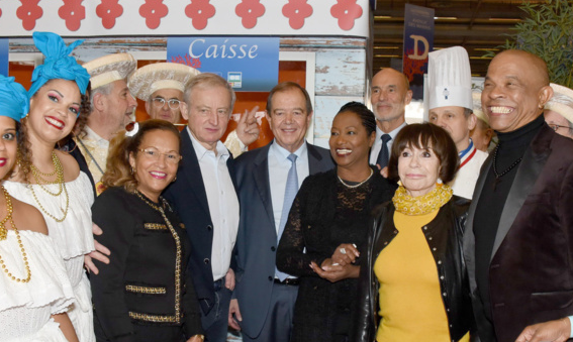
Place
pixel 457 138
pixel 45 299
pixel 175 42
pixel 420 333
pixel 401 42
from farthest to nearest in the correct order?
pixel 401 42 > pixel 175 42 > pixel 457 138 > pixel 420 333 > pixel 45 299

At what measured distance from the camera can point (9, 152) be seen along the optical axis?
2.17 metres

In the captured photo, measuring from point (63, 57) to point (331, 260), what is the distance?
4.72 ft

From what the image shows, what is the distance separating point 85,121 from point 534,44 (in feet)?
8.61

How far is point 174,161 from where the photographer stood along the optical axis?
295cm

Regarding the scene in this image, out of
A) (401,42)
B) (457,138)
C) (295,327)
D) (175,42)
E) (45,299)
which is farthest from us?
(401,42)

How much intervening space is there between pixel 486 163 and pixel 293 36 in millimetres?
2358

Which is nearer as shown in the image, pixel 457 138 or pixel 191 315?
pixel 191 315

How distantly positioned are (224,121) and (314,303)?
113 centimetres

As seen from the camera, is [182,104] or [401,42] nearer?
[182,104]

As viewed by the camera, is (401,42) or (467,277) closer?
(467,277)

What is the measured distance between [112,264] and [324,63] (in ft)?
8.21

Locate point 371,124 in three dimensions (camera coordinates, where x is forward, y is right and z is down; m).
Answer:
(3.35, 0.43, -0.24)

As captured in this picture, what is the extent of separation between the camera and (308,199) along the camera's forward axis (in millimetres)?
3301

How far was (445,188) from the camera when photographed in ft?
9.14

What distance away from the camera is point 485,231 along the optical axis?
2526mm

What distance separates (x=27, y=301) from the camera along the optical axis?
2148 mm

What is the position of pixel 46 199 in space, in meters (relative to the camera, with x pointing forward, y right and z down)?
(2.64, -0.93, 0.11)

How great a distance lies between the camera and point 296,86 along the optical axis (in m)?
3.73

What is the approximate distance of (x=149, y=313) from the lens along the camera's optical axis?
108 inches

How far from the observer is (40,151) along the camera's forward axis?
105 inches

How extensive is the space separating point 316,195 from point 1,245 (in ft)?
5.10

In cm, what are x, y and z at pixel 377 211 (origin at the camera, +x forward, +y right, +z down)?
(286, 40, 18)
